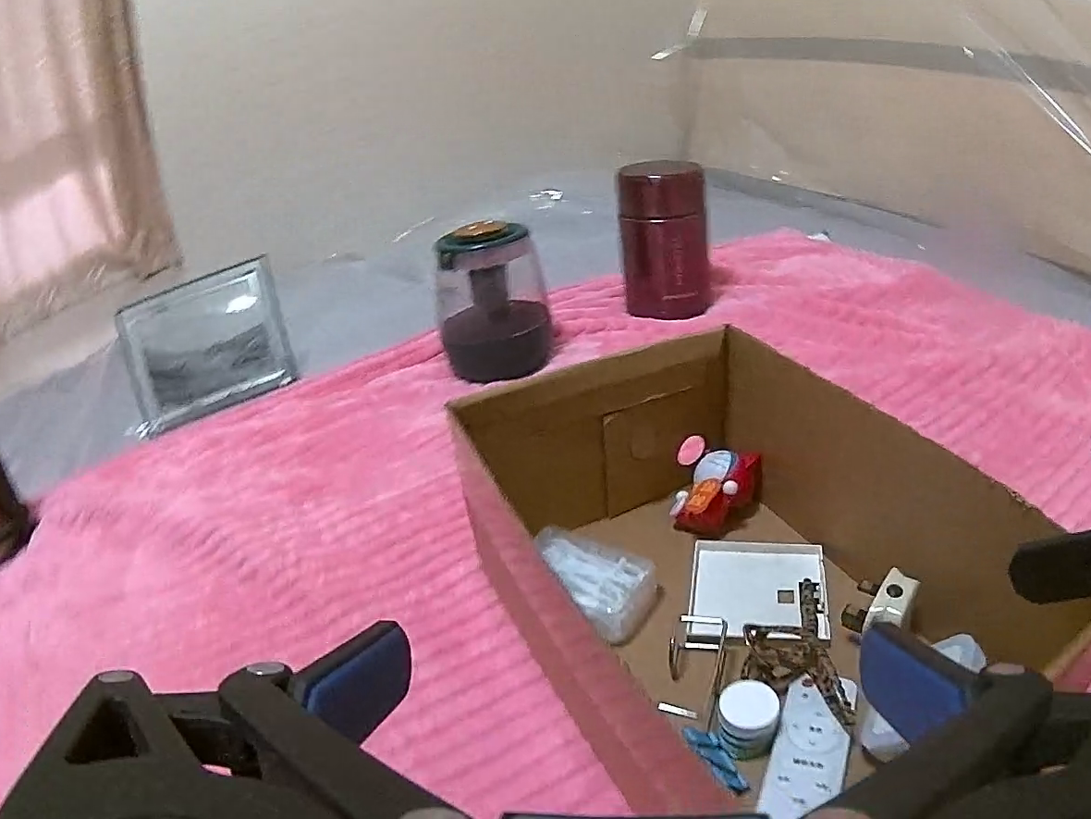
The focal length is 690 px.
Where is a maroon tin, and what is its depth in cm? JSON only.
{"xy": [661, 196], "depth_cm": 78.0}
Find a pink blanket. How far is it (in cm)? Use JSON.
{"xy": [307, 514], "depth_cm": 54.1}
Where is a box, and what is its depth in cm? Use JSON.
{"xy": [573, 447], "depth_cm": 46.7}
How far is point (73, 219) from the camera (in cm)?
142.4
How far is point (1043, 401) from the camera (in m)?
0.618
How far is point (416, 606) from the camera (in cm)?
45.1
